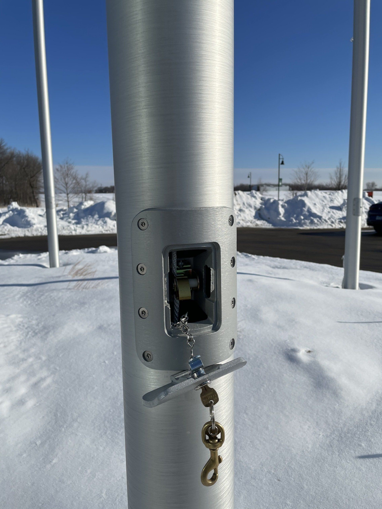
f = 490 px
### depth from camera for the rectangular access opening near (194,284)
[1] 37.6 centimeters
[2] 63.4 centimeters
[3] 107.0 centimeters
[2]

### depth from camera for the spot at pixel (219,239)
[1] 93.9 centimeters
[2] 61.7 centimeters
[2]

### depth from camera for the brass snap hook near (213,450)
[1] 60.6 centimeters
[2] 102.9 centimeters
[1]

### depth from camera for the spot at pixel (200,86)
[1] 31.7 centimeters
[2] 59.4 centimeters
[2]

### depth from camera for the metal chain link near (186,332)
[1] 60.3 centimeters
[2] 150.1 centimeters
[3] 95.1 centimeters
[1]

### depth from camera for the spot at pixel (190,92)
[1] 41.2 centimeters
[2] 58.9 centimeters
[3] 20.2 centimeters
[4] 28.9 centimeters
[2]

